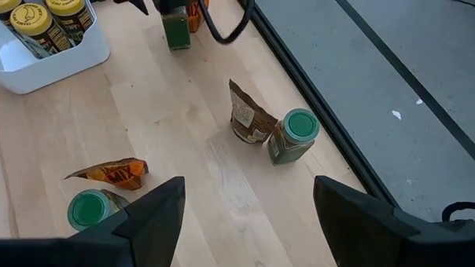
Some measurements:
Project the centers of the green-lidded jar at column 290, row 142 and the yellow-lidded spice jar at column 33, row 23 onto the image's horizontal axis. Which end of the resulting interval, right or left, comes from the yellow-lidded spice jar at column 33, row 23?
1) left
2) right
1
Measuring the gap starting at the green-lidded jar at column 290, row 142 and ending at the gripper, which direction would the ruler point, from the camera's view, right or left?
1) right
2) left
2
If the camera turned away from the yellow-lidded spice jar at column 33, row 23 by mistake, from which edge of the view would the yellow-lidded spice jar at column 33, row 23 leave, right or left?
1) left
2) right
1
